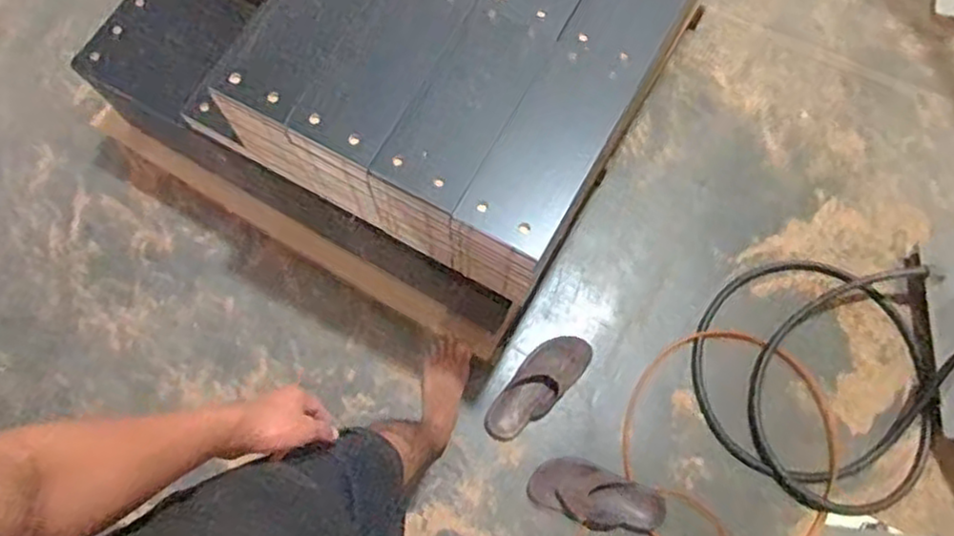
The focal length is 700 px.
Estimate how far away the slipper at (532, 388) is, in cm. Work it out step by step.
Opposite edges: (581, 338), (491, 437)
Physical span parallel to the image plane ≈ 27.2 cm
Span in pixels = √((581 − 491)² + (437 − 338)²) = 134 px
Depth = focal length × physical span / span in pixels = 700 × 27.2 / 134 = 142.1 cm
